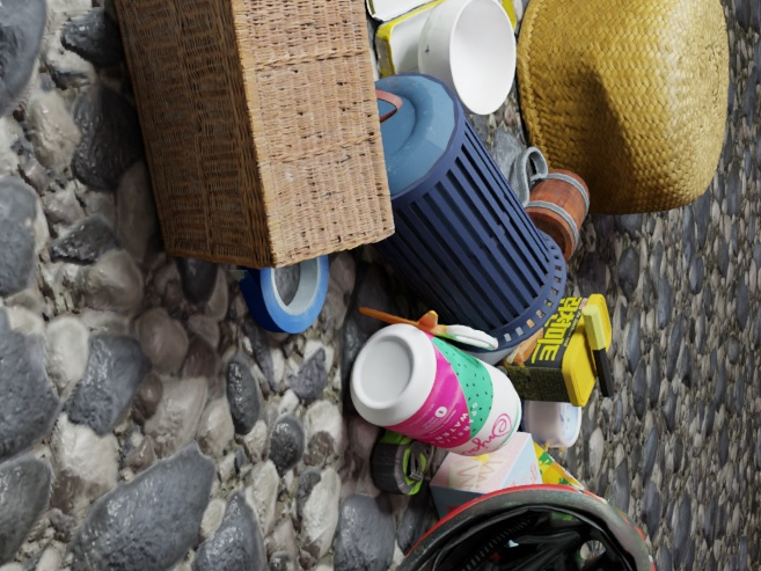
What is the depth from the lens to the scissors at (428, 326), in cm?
92.9
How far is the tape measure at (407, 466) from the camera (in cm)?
96.6
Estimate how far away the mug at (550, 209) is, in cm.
121.0
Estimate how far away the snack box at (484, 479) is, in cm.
108.6
